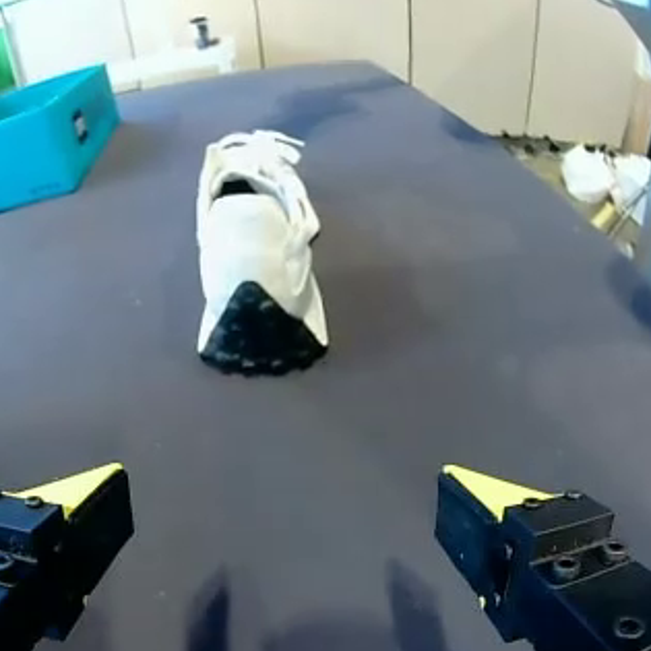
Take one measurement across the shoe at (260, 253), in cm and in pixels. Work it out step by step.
Physical size ≈ 6.8 cm
Opposite edges: (201, 253), (311, 253)
Apparent size = 311 − 201 = 110 px
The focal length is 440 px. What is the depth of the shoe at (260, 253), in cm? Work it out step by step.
Distance from the camera = focal length × physical size ÷ apparent size = 440 × 6.8 ÷ 110 = 27.2 cm
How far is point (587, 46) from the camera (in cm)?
184.6
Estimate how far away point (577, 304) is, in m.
0.320
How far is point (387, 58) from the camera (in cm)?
208.4
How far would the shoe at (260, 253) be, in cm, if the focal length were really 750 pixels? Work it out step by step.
Distance from the camera = focal length × physical size ÷ apparent size = 750 × 6.8 ÷ 110 = 46.4 cm
